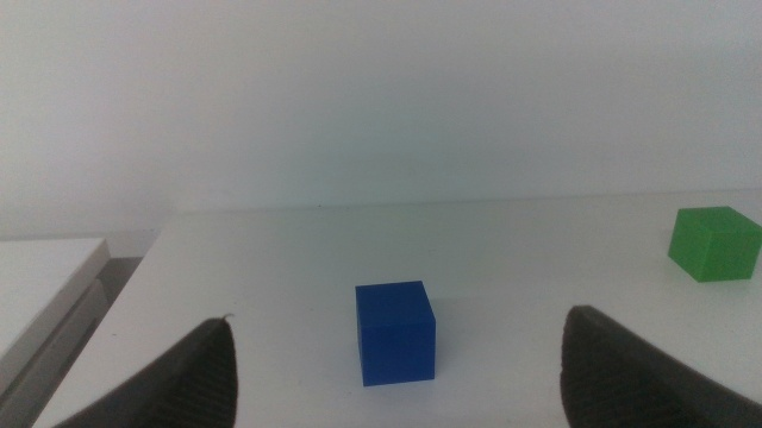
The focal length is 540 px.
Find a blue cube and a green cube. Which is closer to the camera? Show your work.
Blue cube: pixel (395, 314), depth ≈ 36.0 cm
Green cube: pixel (716, 244), depth ≈ 45.8 cm
Comparison: 36.0 < 45.8
Answer: blue cube
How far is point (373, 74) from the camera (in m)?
0.577
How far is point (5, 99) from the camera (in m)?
0.573
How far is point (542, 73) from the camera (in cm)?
58.5
